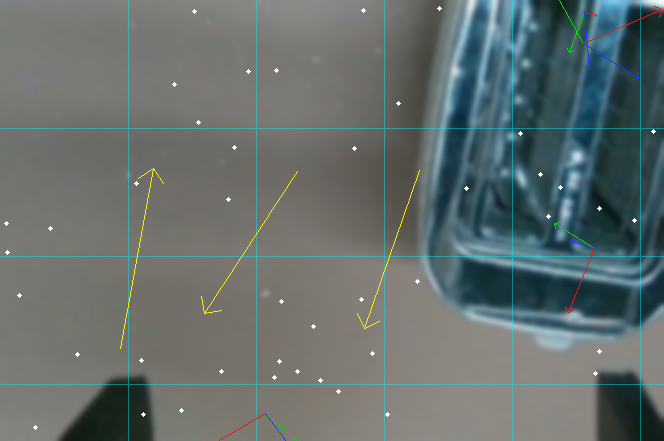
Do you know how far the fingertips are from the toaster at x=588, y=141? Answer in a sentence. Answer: From the fingertips, the distance to the toaster at x=588, y=141 comes to 26.8 centimeters.
